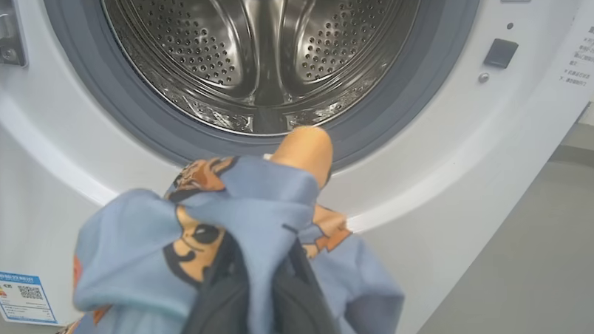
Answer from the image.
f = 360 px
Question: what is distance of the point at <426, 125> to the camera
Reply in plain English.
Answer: Somewhere near 13.6 in.

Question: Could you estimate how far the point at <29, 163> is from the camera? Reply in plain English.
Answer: The point at <29, 163> sits about 12.0 in away.

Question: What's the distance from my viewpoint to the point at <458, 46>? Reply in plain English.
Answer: Roughly 11.9 in.

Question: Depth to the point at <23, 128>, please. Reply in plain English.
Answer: Looks like 11.5 in.

